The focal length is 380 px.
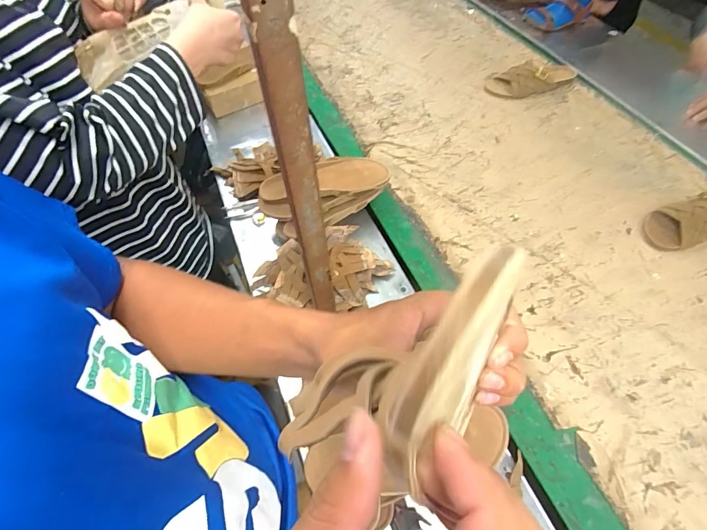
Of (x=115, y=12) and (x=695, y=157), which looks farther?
(x=695, y=157)

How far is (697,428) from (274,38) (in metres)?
0.794

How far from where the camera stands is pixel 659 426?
1.943 feet

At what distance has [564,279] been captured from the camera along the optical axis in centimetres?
74.4

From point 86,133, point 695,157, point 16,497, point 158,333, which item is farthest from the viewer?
point 695,157

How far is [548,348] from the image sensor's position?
2.179ft

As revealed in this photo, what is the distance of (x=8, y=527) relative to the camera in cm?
14.9

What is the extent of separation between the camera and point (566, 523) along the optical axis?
52.4cm

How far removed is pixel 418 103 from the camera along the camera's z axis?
108.6cm

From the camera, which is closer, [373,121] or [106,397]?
[106,397]

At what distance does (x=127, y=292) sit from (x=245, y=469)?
179 millimetres

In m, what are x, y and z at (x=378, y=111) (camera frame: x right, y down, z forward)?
(0.070, -0.434, 1.072)

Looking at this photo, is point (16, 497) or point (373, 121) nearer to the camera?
point (16, 497)

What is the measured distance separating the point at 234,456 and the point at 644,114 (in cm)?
130.2

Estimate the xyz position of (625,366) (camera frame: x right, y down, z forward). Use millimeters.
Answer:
(464, 174, 647)

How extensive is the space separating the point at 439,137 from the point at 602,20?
36.20 inches

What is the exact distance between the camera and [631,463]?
560mm

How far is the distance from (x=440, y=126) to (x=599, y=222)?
456mm

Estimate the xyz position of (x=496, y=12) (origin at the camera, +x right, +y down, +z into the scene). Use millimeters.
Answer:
(534, -944, 1414)

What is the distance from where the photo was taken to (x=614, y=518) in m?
0.525

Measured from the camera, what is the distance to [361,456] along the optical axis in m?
0.126

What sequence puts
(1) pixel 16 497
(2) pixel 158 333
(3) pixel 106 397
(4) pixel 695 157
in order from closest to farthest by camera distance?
(1) pixel 16 497, (3) pixel 106 397, (2) pixel 158 333, (4) pixel 695 157

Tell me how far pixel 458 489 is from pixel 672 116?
1.372 metres
